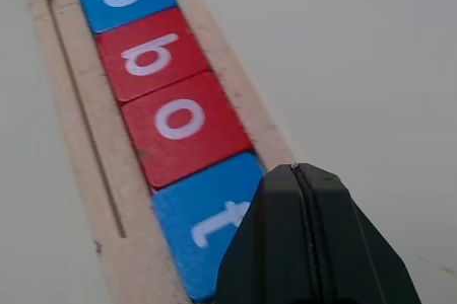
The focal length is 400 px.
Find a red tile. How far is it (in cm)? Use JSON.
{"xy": [185, 128], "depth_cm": 12.1}
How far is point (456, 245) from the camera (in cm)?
10.7
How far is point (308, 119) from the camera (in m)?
0.13
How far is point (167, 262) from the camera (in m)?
0.11
